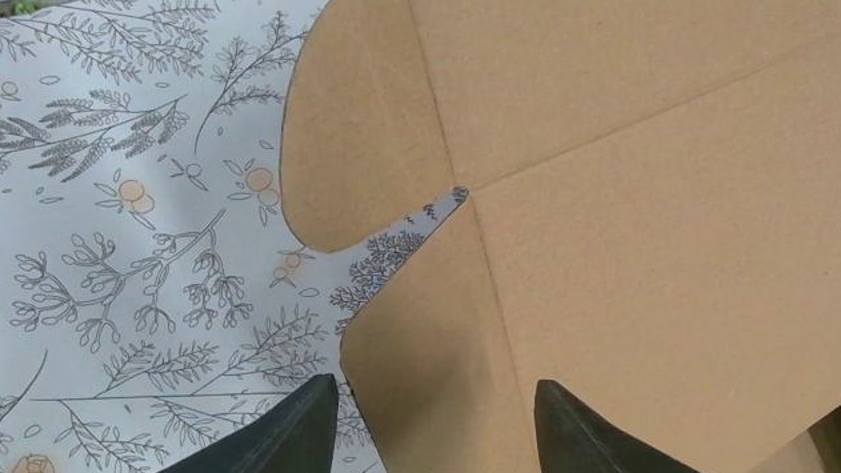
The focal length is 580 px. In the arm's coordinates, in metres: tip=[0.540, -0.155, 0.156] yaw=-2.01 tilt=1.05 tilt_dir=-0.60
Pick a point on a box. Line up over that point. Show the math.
Box: pixel (724, 151)
Going straight down, the gripper lands at: (433, 386)
Gap right in the image ≈ 0.100 m
Gap up in the image ≈ 0.080 m
Image right, in the arm's axes = (cos(yaw), sin(yaw)) = (cos(-2.01), sin(-2.01)) = (-0.425, -0.905)
Image up, in the arm's axes = (-sin(yaw), cos(yaw)) = (0.905, -0.425)
Move = gap right · image right + gap up · image up = 0.100 · (-0.425, -0.905) + 0.080 · (0.905, -0.425) = (0.030, -0.125) m
Goal = tip + move = (0.540, -0.155) + (0.030, -0.125) = (0.570, -0.280) m
Length of the move = √(0.030² + (-0.125)²) = 0.129 m
Lined up already (within 0.02 m)? 0.129 ≥ 0.02, so no
